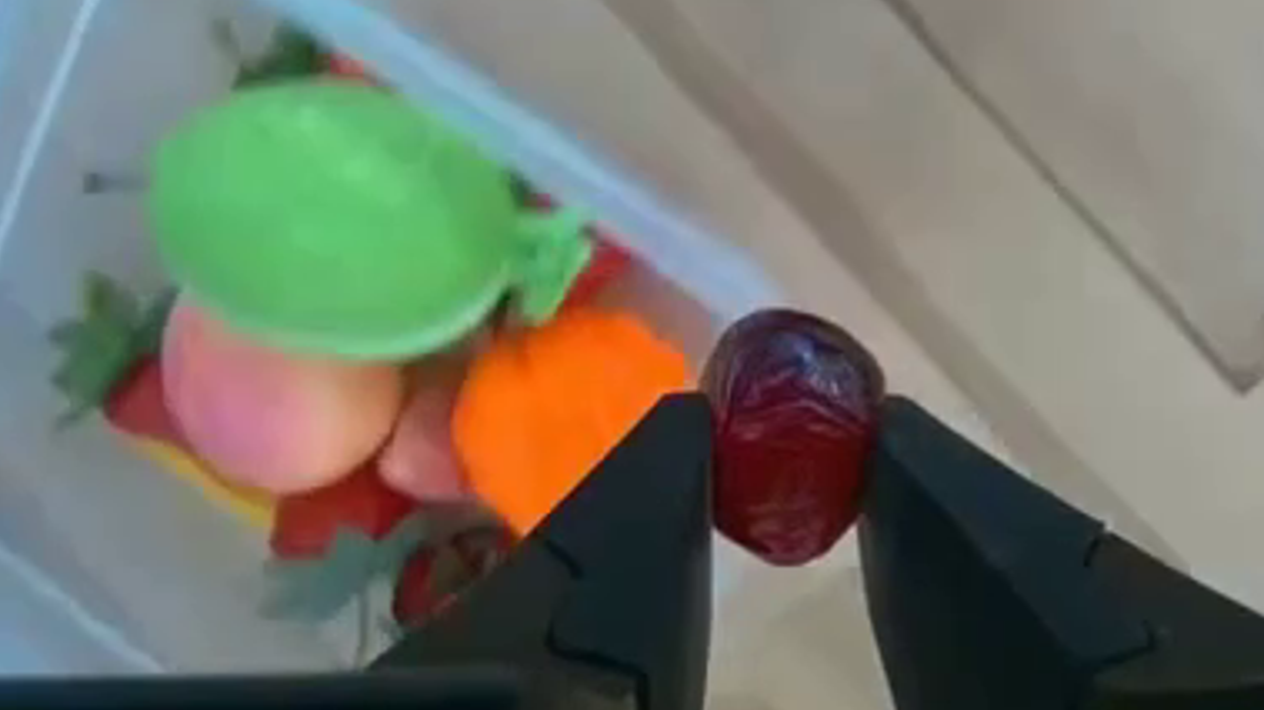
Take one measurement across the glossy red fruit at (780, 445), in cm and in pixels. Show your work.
True size ≈ 2.4 cm
Endpoints: (757, 556), (809, 315)
Size in pixels = sqrt((809 - 757)^2 + (556 - 315)^2) = 247 px
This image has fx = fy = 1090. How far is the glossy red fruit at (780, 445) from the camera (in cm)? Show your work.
Distance from the camera = focal length * true size / size in pixels = 1090 * 2.4 / 247 = 10.6 cm
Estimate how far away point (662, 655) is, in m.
0.061
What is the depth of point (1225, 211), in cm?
21.7
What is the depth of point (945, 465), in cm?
8.8
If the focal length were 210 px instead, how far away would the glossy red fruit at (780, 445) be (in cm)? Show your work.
Distance from the camera = focal length * true size / size in pixels = 210 * 2.4 / 247 = 2.0 cm
